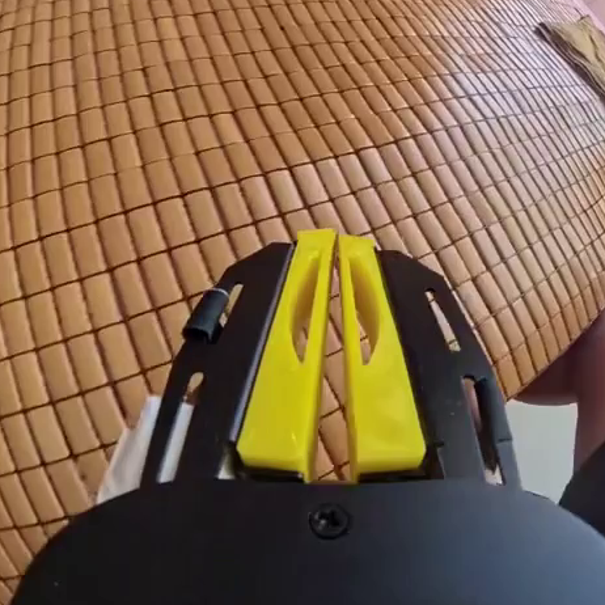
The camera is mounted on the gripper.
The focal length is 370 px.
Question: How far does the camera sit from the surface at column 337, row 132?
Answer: Around 331 mm.

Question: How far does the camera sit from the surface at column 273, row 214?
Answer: Around 297 mm.

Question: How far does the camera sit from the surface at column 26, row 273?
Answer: Around 241 mm.

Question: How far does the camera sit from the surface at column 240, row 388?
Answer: Around 77 mm.

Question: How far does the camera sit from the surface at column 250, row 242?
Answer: Around 288 mm.

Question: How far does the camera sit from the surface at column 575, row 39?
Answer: Around 500 mm.

